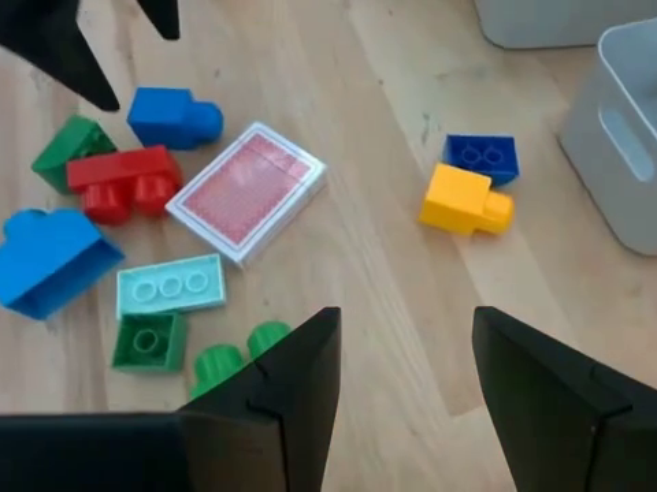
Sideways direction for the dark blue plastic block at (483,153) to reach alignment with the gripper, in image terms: left.
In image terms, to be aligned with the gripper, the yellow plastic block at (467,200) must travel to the left.
